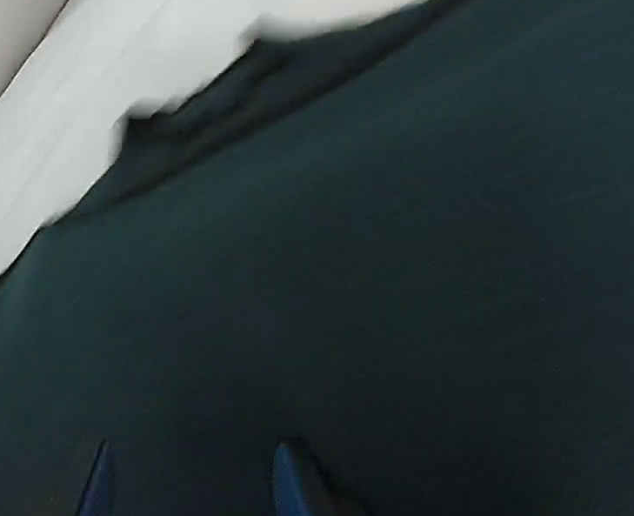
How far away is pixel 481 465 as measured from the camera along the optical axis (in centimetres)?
10.2

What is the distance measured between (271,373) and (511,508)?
0.239ft

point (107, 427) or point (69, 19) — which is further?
point (69, 19)

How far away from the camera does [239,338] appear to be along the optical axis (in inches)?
6.08

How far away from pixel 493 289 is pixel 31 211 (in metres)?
0.425

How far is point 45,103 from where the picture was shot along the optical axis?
62.1 cm

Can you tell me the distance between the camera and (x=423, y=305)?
127mm

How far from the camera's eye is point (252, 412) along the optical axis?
13.9 centimetres

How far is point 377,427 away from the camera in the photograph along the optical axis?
0.118m

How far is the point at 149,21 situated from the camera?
19.87 inches

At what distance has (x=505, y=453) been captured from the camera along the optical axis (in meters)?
0.100

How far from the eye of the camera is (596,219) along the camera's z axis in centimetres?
11.2

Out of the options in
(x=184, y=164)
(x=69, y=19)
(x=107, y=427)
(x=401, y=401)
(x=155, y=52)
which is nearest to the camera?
(x=401, y=401)

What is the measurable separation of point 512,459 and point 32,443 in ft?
0.602

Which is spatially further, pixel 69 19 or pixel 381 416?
pixel 69 19

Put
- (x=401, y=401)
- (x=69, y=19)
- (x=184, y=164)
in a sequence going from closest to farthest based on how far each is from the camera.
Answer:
1. (x=401, y=401)
2. (x=184, y=164)
3. (x=69, y=19)

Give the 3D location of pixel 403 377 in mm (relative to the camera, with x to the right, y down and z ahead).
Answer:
(20, 27, 121)

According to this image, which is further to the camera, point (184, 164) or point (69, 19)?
point (69, 19)

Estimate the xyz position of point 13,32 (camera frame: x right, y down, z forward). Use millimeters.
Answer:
(-636, -524, 986)

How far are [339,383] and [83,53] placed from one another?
663mm

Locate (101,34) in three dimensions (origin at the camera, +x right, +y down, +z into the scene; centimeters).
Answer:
(-26.6, -30.1, 62.6)

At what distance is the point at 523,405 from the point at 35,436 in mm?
186

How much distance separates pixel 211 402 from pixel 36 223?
33.6 centimetres
